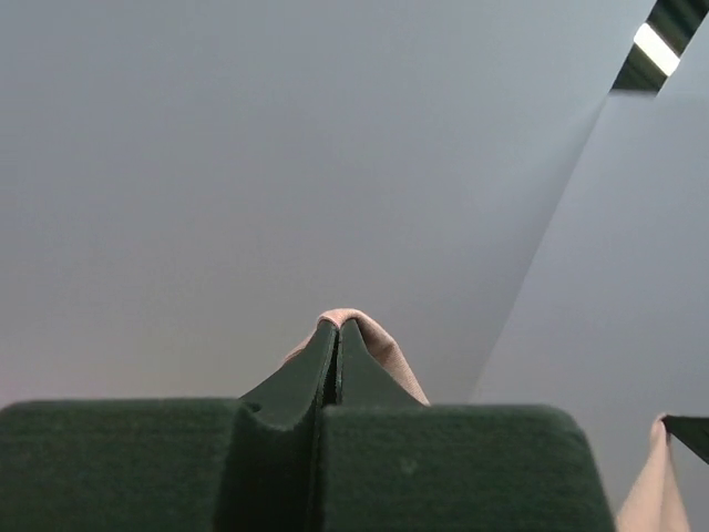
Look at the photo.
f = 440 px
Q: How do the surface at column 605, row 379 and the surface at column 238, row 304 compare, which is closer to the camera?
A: surface at column 238, row 304
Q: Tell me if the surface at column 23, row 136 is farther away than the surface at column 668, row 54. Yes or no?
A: no
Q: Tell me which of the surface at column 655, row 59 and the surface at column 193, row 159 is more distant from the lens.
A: surface at column 655, row 59
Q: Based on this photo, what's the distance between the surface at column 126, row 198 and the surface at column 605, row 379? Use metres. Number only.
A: 0.878
